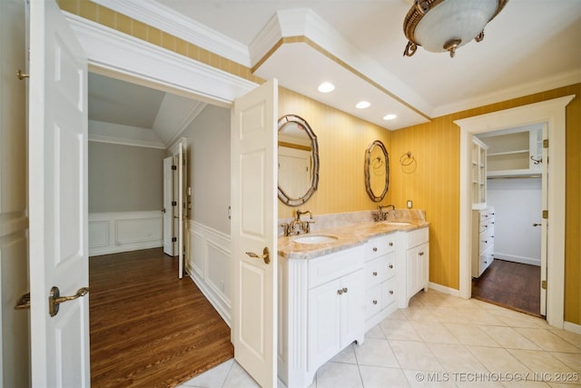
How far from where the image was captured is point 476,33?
1.14 m

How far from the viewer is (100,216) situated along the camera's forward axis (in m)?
4.40

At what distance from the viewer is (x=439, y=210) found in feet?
9.11

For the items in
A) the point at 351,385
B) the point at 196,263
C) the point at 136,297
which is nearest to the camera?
the point at 351,385

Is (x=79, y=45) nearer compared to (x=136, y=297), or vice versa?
(x=79, y=45)

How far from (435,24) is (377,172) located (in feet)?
6.71

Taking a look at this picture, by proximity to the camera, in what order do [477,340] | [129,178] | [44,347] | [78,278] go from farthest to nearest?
[129,178], [477,340], [78,278], [44,347]

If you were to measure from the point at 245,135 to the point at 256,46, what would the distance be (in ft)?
2.41

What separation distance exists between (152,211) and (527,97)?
671 centimetres

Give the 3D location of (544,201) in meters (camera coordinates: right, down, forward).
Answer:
(2.65, 0.08, 2.16)

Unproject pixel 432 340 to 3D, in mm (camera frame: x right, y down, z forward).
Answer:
(1258, 1294, 1827)

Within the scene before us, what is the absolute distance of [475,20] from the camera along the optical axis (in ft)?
3.52

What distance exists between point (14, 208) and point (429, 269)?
3800 millimetres

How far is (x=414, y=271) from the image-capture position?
8.10ft

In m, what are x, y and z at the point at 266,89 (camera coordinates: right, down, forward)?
(-0.15, -0.65, 1.28)

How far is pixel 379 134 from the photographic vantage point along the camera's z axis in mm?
3062

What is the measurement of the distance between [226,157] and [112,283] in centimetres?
265

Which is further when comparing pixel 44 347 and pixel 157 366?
pixel 157 366

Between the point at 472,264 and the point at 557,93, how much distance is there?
233cm

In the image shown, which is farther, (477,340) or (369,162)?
(369,162)

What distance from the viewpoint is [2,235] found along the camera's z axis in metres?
0.76

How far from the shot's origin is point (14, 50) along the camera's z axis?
86 centimetres

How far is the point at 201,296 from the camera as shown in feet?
8.70
